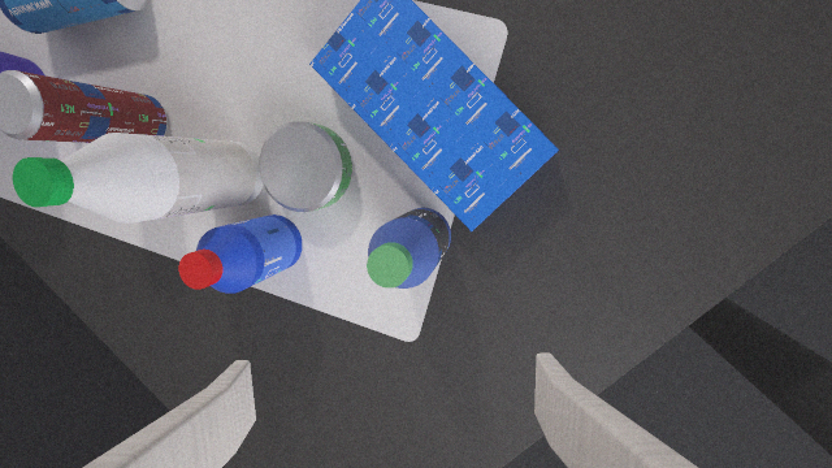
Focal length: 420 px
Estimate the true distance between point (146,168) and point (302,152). about 13 cm
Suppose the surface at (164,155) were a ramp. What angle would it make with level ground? about 90 degrees
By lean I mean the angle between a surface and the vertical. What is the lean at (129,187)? about 27 degrees
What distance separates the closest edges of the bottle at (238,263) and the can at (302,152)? about 2 cm
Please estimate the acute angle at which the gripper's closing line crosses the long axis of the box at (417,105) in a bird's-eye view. about 46 degrees
